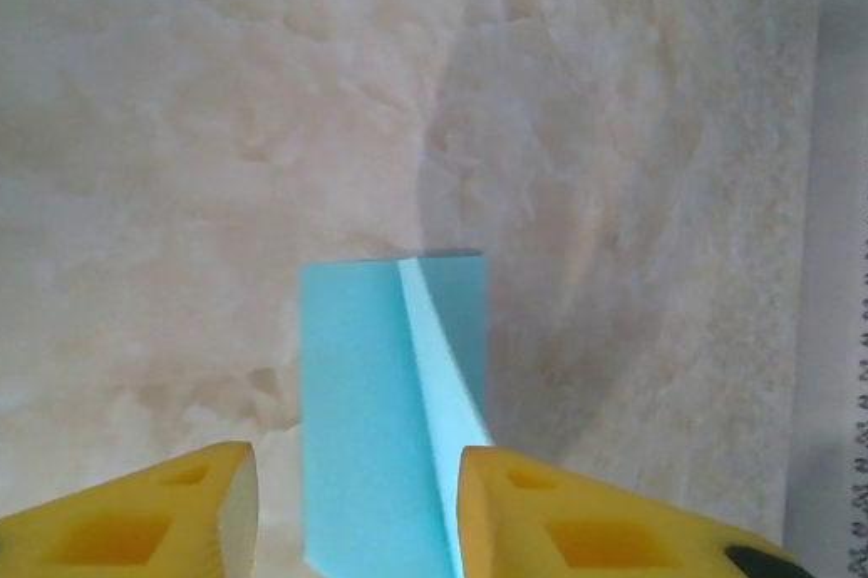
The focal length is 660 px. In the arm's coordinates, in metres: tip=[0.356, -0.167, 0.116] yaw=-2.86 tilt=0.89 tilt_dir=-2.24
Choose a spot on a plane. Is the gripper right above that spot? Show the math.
Plane: at (381, 416)
Spot straight below the gripper: (73, 374)
Offset right in the picture ≈ 0.110 m
Offset up in the picture ≈ -0.029 m
Picture right, in the arm's axes = (cos(yaw), sin(yaw)) = (cos(-2.86), sin(-2.86)) = (-0.961, -0.278)
Picture up, in the arm's axes = (-sin(yaw), cos(yaw)) = (0.278, -0.961)
Move = offset right × picture right + offset up × picture up = 0.110 × (-0.961, -0.278) + (-0.029) × (0.278, -0.961) = (-0.114, -0.003) m
Target = tip + move = (0.356, -0.167) + (-0.114, -0.003) = (0.242, -0.170) m
Length of the move = √((-0.114)² + (-0.003)²) = 0.114 m
Lined up (within 0.02 m)? 0.114 ≥ 0.02, so no
